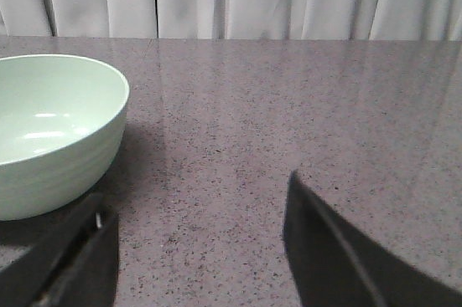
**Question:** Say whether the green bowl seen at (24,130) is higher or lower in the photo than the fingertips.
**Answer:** higher

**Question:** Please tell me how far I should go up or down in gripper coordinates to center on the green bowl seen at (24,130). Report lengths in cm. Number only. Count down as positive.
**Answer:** +11.0

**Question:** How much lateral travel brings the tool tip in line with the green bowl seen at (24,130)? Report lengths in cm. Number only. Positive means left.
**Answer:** +18.6

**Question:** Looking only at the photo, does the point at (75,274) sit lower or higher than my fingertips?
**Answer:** lower

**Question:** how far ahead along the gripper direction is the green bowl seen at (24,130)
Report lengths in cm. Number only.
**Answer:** 31.3

